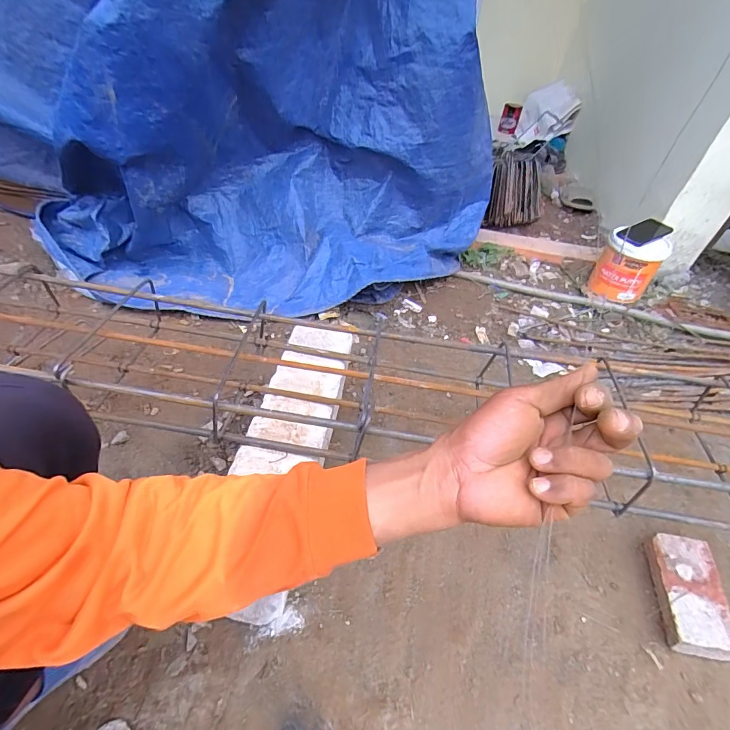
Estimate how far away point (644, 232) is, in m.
1.150
